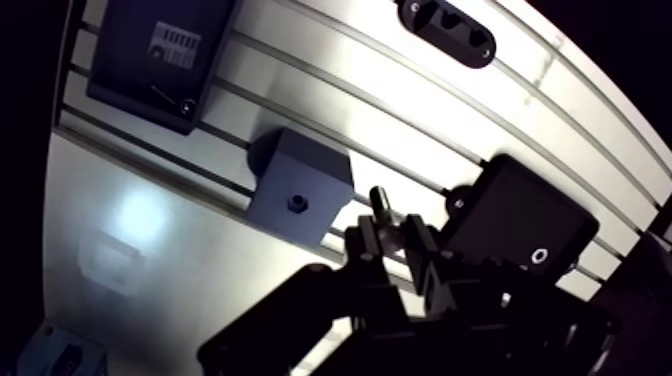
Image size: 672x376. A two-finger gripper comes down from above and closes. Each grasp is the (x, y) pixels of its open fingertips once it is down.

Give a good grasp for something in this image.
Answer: [[551, 201], [563, 181]]

